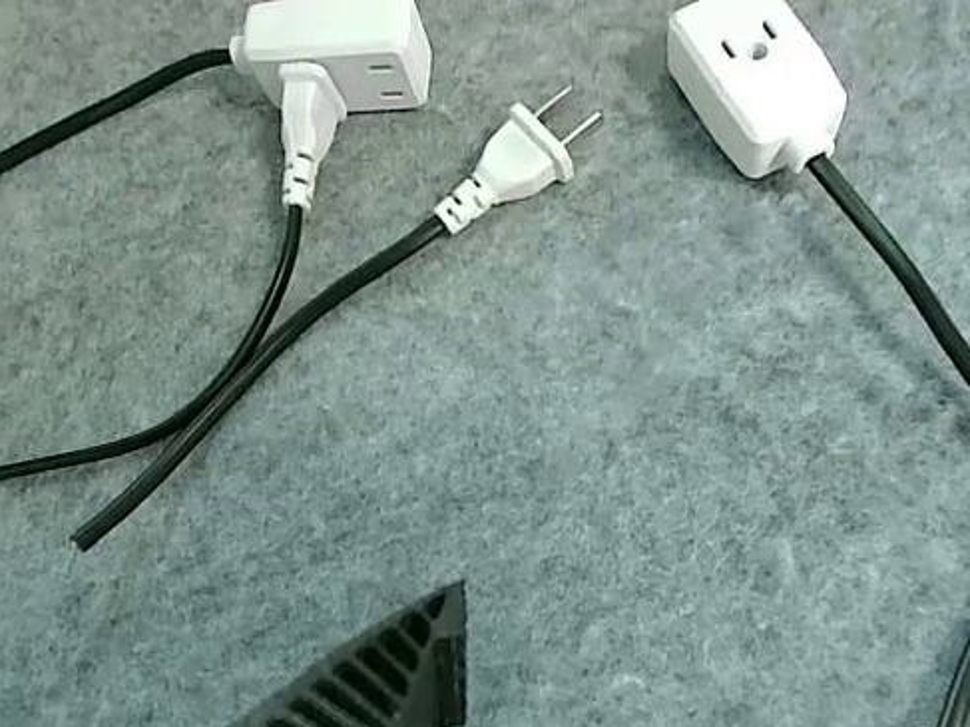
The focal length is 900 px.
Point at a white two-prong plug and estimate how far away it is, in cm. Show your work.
Location: (528, 158)
Edge pixels: (488, 142), (547, 186)
Apparent size = √((547 - 488)² + (186 - 142)²) = 74 px
True size ≈ 2.0 cm
Depth = focal length × true size / apparent size = 900 × 2.0 / 74 = 24.3 cm
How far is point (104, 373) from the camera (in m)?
0.257
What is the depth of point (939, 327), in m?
0.215
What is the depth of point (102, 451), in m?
0.244
